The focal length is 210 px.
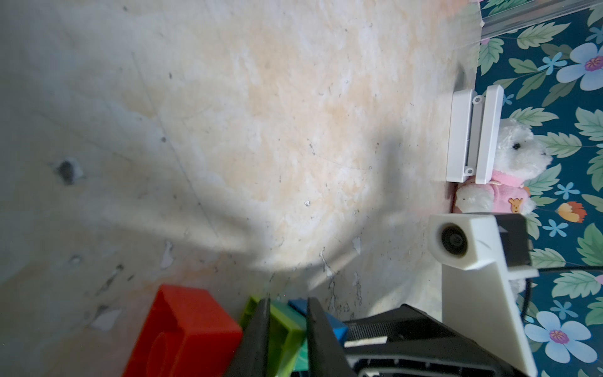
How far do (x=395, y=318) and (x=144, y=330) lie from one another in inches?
5.30

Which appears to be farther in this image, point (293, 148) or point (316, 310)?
point (293, 148)

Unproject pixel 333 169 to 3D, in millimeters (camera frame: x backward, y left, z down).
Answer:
(-143, -29, -13)

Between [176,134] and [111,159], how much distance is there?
2.1 cm

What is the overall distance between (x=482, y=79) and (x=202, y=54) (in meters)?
0.712

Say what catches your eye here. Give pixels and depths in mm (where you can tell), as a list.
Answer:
- red brick (182,332)
- lime-green brick (281,326): 86 mm

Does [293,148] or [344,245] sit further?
[344,245]

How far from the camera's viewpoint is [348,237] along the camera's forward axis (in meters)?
0.165

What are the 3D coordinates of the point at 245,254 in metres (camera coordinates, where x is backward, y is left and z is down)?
(-0.103, 0.022, 0.029)

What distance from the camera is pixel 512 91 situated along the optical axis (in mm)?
493

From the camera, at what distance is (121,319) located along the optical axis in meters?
0.072

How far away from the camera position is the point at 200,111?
3.22 inches

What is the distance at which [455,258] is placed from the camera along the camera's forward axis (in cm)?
12.0

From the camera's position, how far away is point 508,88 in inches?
19.54

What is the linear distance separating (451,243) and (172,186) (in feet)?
0.488

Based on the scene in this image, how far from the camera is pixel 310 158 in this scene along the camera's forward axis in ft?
0.414

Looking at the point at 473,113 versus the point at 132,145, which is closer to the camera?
the point at 132,145

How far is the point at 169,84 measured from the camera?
0.074m
